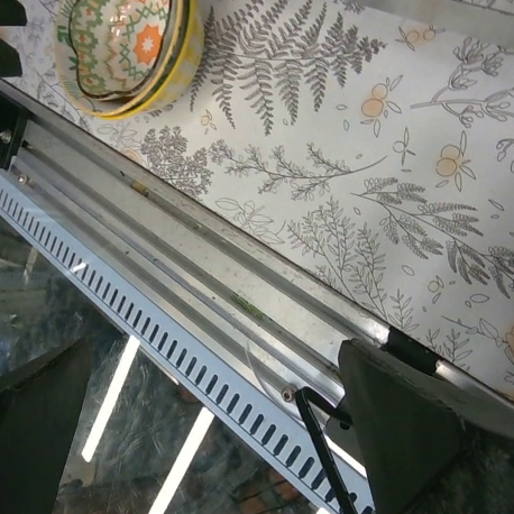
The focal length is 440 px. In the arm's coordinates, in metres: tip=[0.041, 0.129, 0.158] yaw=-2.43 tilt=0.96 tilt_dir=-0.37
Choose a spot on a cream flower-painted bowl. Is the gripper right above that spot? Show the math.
Cream flower-painted bowl: at (118, 35)
Spot straight below the gripper: (354, 289)
Gap right in the image: about -0.175 m
Gap up in the image: about 0.192 m
Image right, in the arm's axes = (cos(yaw), sin(yaw)) = (cos(-2.43), sin(-2.43)) = (-0.757, -0.653)
Image up, in the arm's axes = (-sin(yaw), cos(yaw)) = (0.653, -0.757)
Move = gap right * image right + gap up * image up = -0.175 * (-0.757, -0.653) + 0.192 * (0.653, -0.757) = (0.258, -0.031) m
New position = tip + move = (0.041, 0.129) + (0.258, -0.031) = (0.299, 0.098) m
Distance to move = sqrt(0.258^2 + (-0.031)^2) = 0.260 m
Lined up (within 0.02 m)? 0.260 >= 0.02, so no
